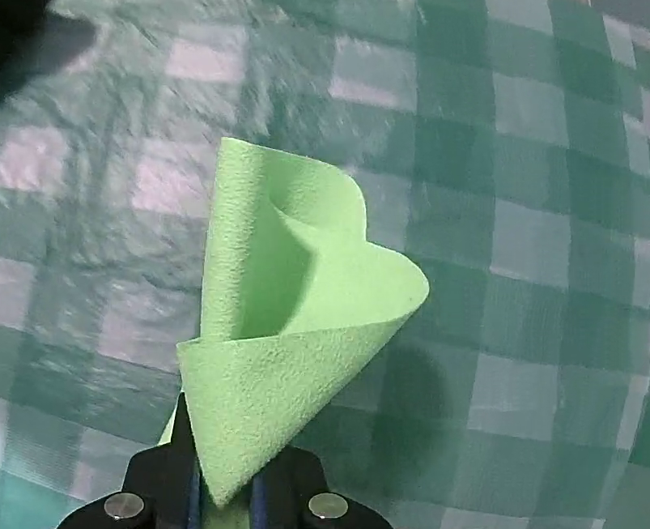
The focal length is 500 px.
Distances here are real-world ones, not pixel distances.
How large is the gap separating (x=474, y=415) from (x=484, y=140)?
10.8 cm

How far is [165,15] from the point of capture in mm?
202

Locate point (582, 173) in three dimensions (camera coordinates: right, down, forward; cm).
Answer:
(11.4, -3.9, 19.6)

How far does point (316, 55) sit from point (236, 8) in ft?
0.146

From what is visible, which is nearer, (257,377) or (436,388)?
(257,377)

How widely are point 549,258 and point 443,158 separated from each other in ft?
0.191

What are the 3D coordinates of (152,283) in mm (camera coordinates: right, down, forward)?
(-64, 7, 179)

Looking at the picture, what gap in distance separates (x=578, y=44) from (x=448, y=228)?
127 millimetres

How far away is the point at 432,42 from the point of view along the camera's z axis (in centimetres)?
20.5

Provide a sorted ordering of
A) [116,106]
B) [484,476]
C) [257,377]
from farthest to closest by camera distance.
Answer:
[116,106] → [484,476] → [257,377]

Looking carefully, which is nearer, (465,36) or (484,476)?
(484,476)

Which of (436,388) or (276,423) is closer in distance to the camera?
(276,423)

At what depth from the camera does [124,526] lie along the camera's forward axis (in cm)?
6.6

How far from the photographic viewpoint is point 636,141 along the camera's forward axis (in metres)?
0.201

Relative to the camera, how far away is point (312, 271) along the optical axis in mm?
126

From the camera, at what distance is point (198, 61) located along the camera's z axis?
198 mm

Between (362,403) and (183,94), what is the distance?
141 mm

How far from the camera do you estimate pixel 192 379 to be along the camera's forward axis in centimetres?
9.1

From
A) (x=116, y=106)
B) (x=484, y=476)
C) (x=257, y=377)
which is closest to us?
(x=257, y=377)

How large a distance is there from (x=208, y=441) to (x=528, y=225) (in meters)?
0.154

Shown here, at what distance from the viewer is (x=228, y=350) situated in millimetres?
87

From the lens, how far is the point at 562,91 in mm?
204

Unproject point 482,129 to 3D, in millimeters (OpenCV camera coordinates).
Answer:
(68, -56, 197)
